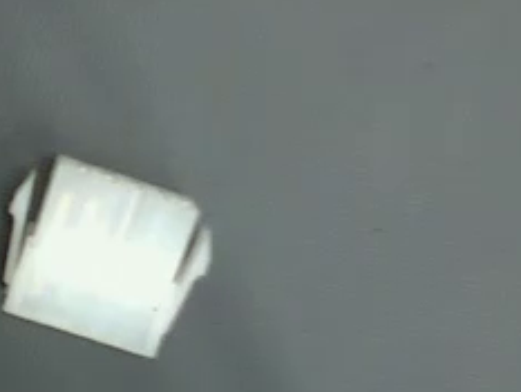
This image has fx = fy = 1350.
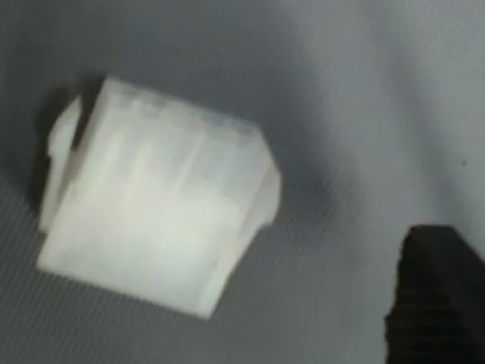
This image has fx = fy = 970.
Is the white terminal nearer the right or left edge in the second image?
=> left
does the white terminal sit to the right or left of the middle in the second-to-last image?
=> left
